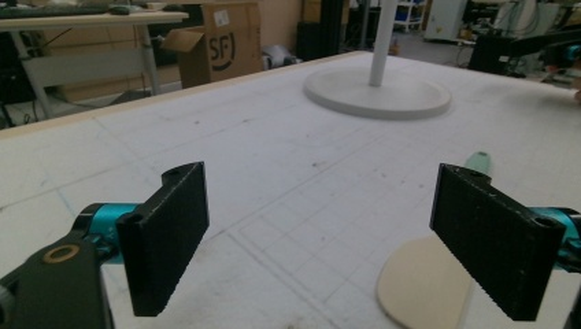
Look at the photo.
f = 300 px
1. Let me know whether the blade at [417, 288] is farther from the camera than 0.4 m.
no
2. Tell me which of the surface at [510, 69] and the surface at [15, 222] sits nearer to the lens.
It's the surface at [15, 222].
3. is the surface at [335, 263] more distant from the lens than the surface at [218, 144]
no
4. The surface at [562, 181] is further than the surface at [251, 240] by how much? Measure in metres.
Close to 0.066 m.
5. What distance is the surface at [155, 74] from the camera at? Measure in metres.
The depth is 1.825 m.
6. how far is it the blade at [417, 288] to the surface at [218, 144]
Measure in metres.
0.212 m or so.
